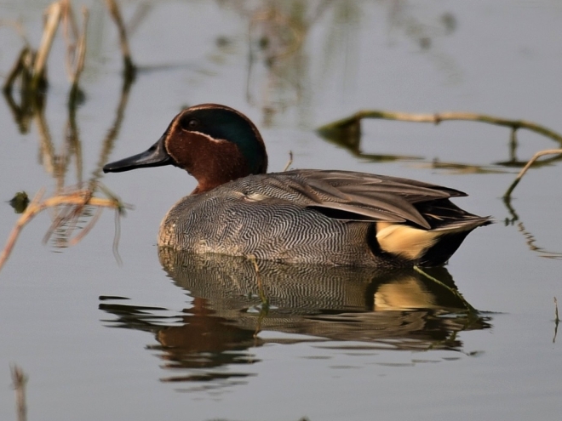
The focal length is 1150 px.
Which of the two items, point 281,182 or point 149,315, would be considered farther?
point 281,182

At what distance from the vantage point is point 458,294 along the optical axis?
6.14 m

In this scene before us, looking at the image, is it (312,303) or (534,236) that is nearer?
(312,303)

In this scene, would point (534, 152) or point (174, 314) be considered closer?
point (174, 314)

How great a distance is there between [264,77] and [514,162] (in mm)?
4756

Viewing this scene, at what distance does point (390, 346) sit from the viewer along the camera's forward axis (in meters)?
5.76

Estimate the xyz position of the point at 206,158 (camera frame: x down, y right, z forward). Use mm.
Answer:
(-396, -569, 8787)

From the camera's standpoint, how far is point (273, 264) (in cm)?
778

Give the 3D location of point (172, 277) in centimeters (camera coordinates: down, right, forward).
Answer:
(43, -70, 740)

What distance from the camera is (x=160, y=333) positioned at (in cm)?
599

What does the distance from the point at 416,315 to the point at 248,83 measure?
8.09 m

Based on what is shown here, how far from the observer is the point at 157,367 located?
17.7ft

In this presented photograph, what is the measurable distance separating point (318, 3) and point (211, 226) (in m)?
11.7

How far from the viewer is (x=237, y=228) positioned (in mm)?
7920

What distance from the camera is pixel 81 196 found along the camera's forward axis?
4.64 m

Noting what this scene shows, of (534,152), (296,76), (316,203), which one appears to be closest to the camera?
(316,203)

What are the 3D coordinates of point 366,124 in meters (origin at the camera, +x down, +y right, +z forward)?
(-0.94, 0.94, 12.64)

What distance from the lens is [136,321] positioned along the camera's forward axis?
619 centimetres

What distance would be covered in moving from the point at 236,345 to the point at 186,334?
0.34 meters

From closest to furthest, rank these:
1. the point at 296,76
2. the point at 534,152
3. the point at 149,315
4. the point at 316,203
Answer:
the point at 149,315 → the point at 316,203 → the point at 534,152 → the point at 296,76

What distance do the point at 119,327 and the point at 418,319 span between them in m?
1.64

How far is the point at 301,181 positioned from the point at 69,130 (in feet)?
15.4

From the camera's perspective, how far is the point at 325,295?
22.9ft
